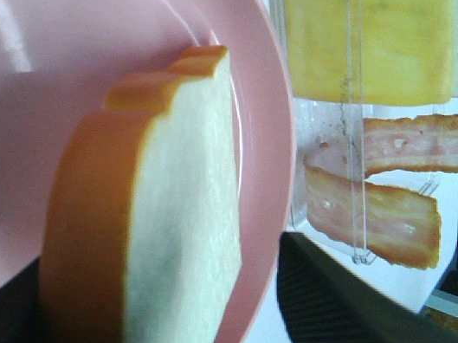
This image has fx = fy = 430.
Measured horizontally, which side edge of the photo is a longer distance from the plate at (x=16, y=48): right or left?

right

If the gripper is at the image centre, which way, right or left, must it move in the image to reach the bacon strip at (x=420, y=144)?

right

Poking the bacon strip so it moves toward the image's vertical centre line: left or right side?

right

